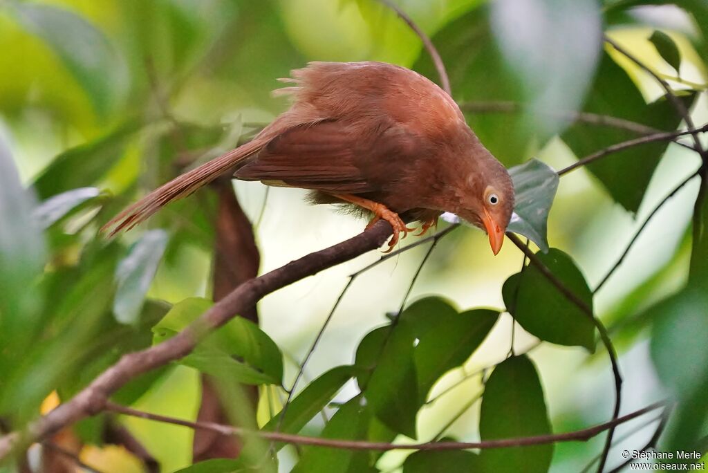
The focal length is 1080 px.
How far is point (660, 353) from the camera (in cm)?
40.6
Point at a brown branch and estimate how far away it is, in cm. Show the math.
Location: (382, 444)
Opposite edges: (106, 406), (662, 406)
Span in the image = 662 - 106 = 556 px
Physical span ≈ 23.4 cm
Distance = focal length · physical span / span in the image = 1080 · 23.4 / 556 = 45.5 cm
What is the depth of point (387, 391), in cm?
49.4
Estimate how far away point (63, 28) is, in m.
0.505
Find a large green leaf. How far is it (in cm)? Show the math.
Location: (626, 107)
Opposite edges: (606, 53), (629, 210)
Span in the image = √((629 - 606)² + (210 - 53)²) = 159 px
Physical span ≈ 8.2 cm
Distance = focal length · physical span / span in the image = 1080 · 8.2 / 159 = 55.7 cm
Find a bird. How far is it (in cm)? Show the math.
Location: (363, 154)
Opposite edges: (111, 219), (505, 169)
Span in the image = √((505 - 111)² + (219 - 169)²) = 397 px
Physical span ≈ 20.1 cm
Distance = focal length · physical span / span in the image = 1080 · 20.1 / 397 = 54.7 cm
